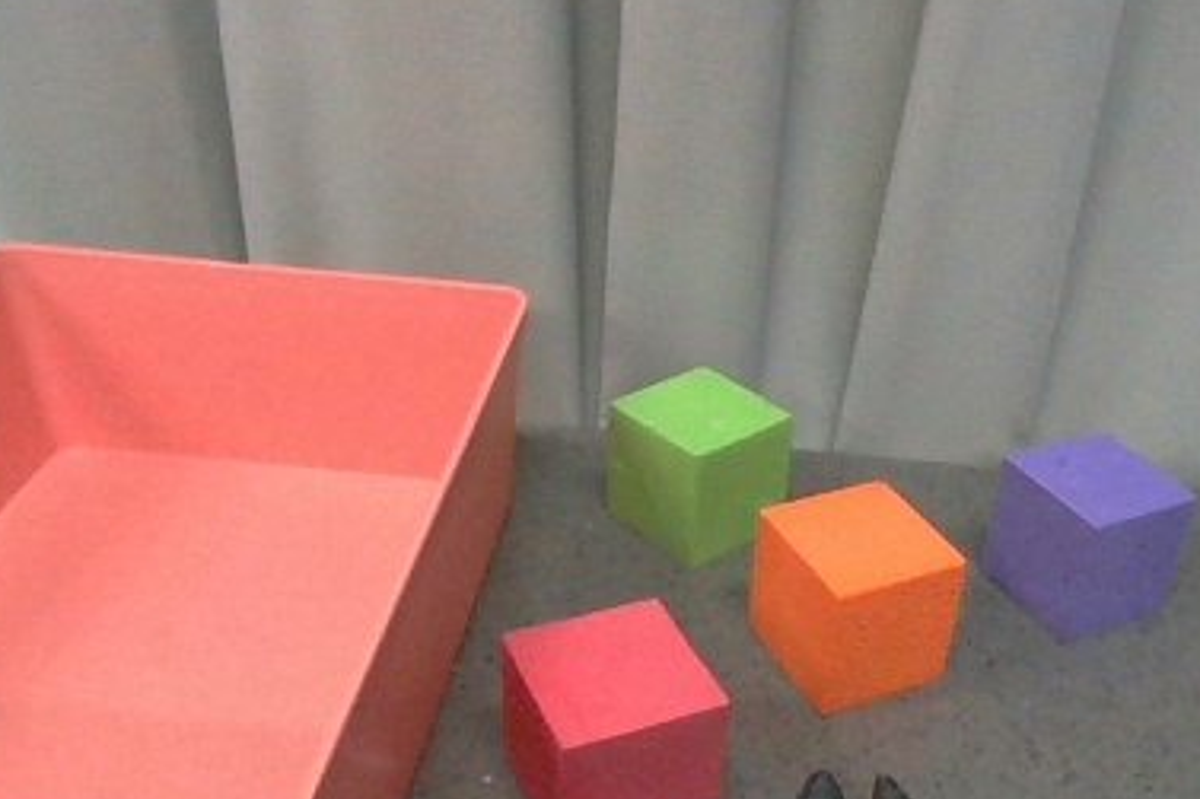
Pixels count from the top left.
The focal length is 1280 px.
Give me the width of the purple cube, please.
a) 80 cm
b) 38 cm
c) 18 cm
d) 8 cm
d
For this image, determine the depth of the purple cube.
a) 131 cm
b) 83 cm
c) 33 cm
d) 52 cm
d
